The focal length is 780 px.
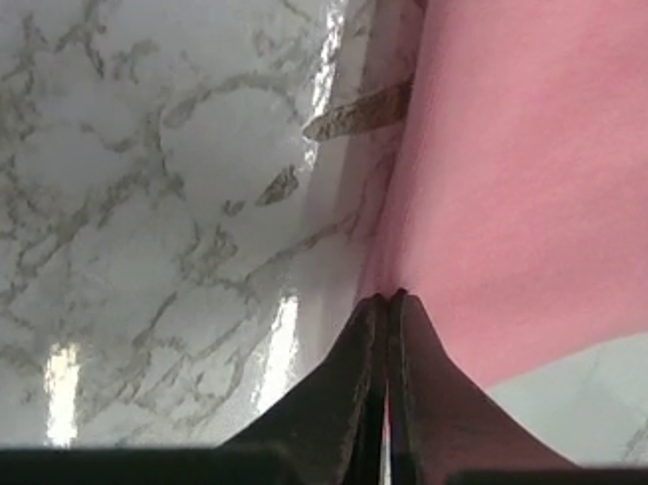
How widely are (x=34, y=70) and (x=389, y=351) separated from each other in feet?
0.203

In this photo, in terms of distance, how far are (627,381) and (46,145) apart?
0.223 metres

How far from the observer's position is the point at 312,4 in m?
0.119

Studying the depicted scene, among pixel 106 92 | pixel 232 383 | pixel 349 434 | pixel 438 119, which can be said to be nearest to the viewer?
pixel 349 434

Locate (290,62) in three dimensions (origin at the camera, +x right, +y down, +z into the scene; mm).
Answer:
(-5, -29, 123)

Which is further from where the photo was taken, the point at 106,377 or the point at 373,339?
the point at 106,377

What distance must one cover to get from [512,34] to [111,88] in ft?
0.226

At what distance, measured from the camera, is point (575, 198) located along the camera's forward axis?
165mm

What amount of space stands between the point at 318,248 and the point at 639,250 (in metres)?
0.086

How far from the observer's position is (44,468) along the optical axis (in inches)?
1.37

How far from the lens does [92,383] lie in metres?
0.138

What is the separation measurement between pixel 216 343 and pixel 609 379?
16.1 centimetres

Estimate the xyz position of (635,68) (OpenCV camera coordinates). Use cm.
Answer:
(6.4, -3.6, 15.4)

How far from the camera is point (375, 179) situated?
5.79 inches

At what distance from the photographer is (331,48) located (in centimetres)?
12.6

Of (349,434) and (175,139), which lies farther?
(175,139)

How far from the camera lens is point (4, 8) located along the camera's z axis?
9.8 centimetres

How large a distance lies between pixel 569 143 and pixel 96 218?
0.306 ft

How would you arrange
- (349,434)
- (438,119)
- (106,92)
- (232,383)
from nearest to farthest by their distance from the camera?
(349,434), (106,92), (438,119), (232,383)

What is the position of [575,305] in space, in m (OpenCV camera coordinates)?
(0.061, 0.015, 0.184)

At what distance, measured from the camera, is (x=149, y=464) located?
3.5 cm

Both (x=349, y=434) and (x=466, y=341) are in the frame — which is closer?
(x=349, y=434)

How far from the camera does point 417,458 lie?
7.5cm
